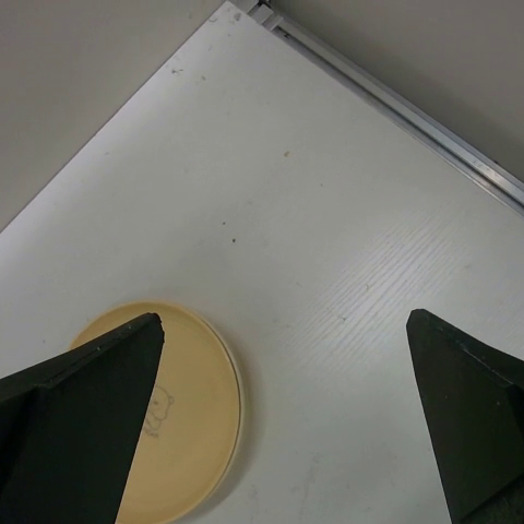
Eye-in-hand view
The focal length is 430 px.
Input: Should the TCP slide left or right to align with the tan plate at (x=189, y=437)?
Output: left
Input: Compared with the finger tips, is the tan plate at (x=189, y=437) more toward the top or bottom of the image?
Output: bottom
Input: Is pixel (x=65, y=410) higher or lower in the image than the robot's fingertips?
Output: lower
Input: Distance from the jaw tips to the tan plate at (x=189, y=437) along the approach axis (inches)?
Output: 2.1 in
